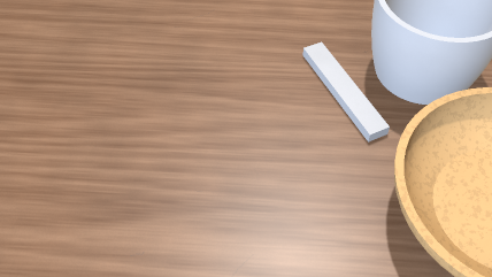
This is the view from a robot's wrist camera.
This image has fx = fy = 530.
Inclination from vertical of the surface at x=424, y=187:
58 degrees
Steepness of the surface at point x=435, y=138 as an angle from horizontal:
43 degrees
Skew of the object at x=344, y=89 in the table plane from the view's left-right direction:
65 degrees
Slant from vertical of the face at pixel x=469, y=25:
9 degrees
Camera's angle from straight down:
38 degrees
